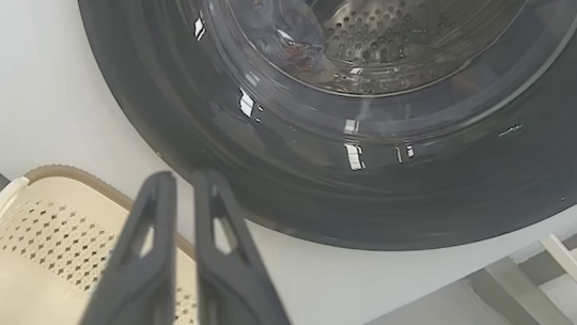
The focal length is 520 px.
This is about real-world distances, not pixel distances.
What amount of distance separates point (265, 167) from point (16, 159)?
0.969 ft

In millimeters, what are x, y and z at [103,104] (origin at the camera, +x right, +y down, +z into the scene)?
(-188, -59, 508)

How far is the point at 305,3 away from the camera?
0.478 meters

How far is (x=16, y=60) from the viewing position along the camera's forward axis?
1.625ft

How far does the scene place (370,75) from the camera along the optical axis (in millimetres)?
503

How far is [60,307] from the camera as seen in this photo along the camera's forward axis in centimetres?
57.1

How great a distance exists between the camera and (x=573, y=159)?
0.463 meters

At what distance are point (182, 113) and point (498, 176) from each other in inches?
11.17

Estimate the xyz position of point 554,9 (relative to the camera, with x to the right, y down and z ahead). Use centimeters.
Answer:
(20.8, -12.2, 43.9)

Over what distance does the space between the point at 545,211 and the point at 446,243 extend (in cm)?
8.6

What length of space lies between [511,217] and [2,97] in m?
0.512

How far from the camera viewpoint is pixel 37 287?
0.562m

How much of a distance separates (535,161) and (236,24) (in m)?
0.285

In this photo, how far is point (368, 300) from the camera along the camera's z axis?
1.965 ft

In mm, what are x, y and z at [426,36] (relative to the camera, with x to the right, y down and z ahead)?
(121, -112, 479)

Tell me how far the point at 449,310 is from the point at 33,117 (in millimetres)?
1263

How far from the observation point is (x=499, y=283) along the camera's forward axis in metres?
1.675

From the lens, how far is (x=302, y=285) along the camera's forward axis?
1.968ft
